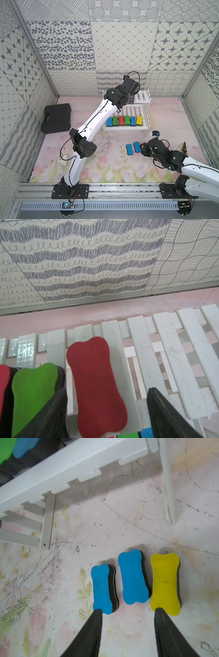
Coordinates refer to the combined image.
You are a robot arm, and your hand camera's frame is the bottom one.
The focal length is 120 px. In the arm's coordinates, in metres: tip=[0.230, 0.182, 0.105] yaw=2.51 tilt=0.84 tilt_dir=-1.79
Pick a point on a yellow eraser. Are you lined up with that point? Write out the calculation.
Yellow eraser: pixel (164, 584)
Where the gripper would land if lowered vertically: (150, 603)
Error right in the image ≈ 0.020 m
Error up in the image ≈ 0.022 m
Image right, in the arm's axes = (cos(yaw), sin(yaw)) = (cos(2.51), sin(2.51)) = (-0.807, 0.590)
Image up, in the arm's axes = (-sin(yaw), cos(yaw)) = (-0.590, -0.807)
Move = error right * image right + error up * image up = 0.020 * (-0.807, 0.590) + 0.022 * (-0.590, -0.807) = (-0.029, -0.006) m
New position = tip + move = (0.230, 0.182) + (-0.029, -0.006) = (0.201, 0.176) m
Distance to move = sqrt((-0.029)^2 + (-0.006)^2) = 0.030 m
Lined up (within 0.02 m)? 0.030 >= 0.02, so no
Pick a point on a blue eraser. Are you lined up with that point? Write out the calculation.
Blue eraser: pixel (103, 587)
Where the gripper would land if lowered vertically: (150, 603)
Error right in the image ≈ -0.074 m
Error up in the image ≈ 0.016 m
Image right, in the arm's axes = (cos(yaw), sin(yaw)) = (cos(2.51), sin(2.51)) = (-0.807, 0.590)
Image up, in the arm's axes = (-sin(yaw), cos(yaw)) = (-0.590, -0.807)
Move = error right * image right + error up * image up = -0.074 * (-0.807, 0.590) + 0.016 * (-0.590, -0.807) = (0.050, -0.057) m
New position = tip + move = (0.230, 0.182) + (0.050, -0.057) = (0.280, 0.125) m
Distance to move = sqrt(0.050^2 + (-0.057)^2) = 0.076 m
Lined up (within 0.02 m)? 0.076 >= 0.02, so no
